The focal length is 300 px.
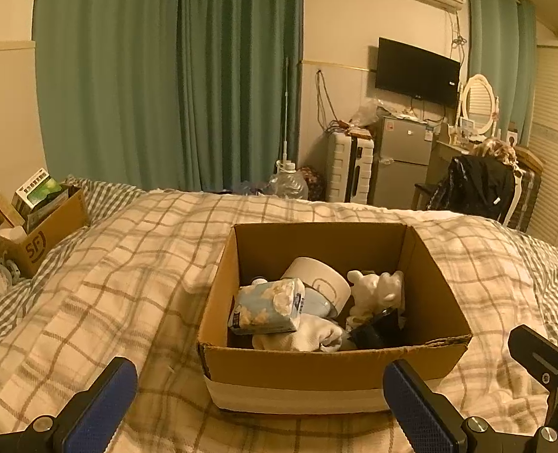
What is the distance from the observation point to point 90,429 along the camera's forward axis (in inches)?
2.22

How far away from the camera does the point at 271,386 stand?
0.679 feet

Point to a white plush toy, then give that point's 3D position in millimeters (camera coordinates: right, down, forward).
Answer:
(378,290), at (111, 68, 313)

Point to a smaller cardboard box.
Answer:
(42, 229)

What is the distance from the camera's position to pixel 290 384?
0.680ft

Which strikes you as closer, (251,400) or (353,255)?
(251,400)

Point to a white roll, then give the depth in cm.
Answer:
(320,277), 32.3 cm

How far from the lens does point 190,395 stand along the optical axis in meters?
0.240

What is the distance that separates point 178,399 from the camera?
234mm

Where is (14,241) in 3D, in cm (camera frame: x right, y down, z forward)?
(-46.3, 0.6, 37.7)

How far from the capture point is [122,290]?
1.082 feet

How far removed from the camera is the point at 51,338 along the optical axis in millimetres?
227

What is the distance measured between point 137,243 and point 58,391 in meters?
0.265

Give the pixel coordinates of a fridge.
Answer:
[400, 165]

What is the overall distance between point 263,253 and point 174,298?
0.407 ft

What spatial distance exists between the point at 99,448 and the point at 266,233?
0.305 metres

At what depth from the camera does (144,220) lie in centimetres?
48.6

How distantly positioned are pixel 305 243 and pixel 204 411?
0.731ft

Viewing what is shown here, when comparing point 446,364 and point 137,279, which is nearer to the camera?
point 446,364

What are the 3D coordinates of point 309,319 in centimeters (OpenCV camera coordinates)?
(3.0, 8.8, 27.6)

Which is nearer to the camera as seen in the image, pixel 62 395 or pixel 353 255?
pixel 62 395

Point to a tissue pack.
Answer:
[269,307]

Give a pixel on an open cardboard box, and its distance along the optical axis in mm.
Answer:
(334, 371), 202 mm
